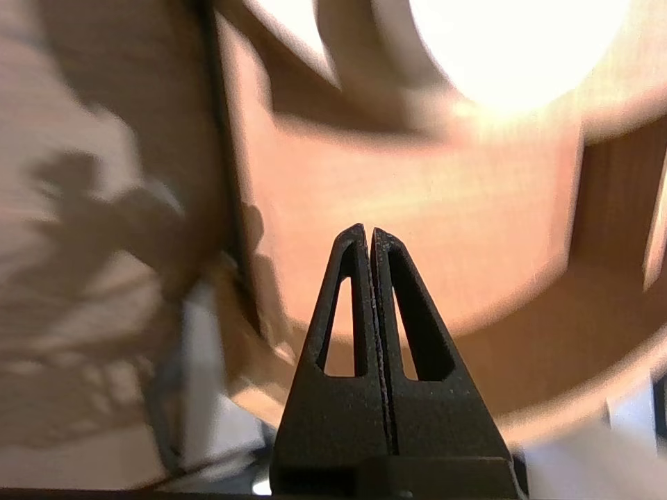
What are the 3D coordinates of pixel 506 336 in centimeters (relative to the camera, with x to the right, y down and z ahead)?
(12.9, 6.4, 33.8)

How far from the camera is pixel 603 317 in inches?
12.68

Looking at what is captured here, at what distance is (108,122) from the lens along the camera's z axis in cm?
73.5

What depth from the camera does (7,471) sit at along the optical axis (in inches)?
32.76

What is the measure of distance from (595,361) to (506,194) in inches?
5.14

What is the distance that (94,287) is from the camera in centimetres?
78.7

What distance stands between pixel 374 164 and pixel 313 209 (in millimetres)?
50

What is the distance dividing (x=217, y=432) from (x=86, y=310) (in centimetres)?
36.8

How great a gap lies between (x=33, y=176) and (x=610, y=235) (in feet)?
2.620

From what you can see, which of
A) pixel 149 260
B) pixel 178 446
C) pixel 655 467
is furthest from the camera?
pixel 149 260

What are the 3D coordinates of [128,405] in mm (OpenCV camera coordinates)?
(-394, 297, 858)

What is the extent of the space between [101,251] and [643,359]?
775 mm

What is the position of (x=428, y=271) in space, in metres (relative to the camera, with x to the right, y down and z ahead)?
(0.070, 0.016, 0.337)

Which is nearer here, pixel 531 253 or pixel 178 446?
pixel 531 253

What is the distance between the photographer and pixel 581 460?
31.7 cm

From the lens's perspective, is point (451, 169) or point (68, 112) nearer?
point (451, 169)

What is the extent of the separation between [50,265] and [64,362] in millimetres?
184

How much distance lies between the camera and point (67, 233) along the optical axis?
0.755 meters

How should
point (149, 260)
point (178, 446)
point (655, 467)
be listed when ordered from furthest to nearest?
1. point (149, 260)
2. point (178, 446)
3. point (655, 467)

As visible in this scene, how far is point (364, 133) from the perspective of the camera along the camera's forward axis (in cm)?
28.5

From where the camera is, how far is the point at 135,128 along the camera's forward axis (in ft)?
2.453

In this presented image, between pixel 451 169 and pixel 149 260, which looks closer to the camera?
pixel 451 169

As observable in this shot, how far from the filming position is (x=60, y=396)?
0.822 metres
